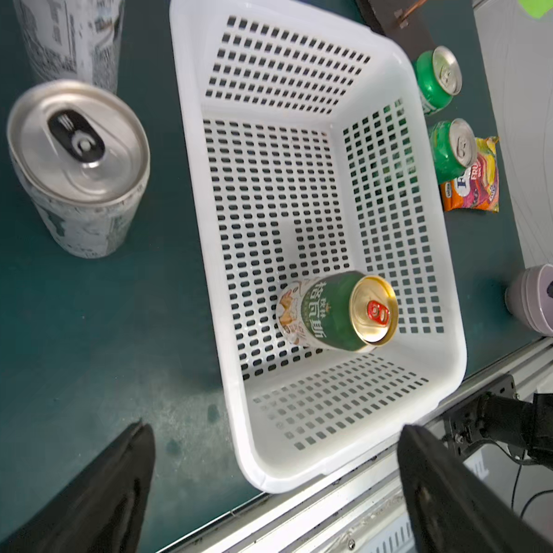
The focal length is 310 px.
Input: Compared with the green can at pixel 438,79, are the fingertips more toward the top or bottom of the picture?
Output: bottom
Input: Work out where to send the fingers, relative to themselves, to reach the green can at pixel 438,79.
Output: right: 18 cm, up: 11 cm, forward: 33 cm
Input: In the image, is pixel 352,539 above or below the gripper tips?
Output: below
